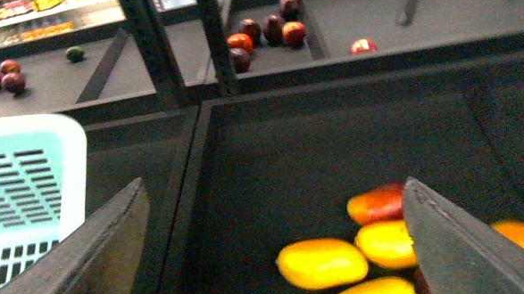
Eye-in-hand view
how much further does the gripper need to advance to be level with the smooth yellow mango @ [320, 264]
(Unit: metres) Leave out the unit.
0.234
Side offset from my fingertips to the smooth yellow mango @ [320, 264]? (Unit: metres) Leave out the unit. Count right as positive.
0.103
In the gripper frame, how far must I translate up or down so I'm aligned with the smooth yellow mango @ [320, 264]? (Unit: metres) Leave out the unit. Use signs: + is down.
0.354
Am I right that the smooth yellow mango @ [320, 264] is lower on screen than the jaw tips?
yes
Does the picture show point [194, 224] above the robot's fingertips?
no
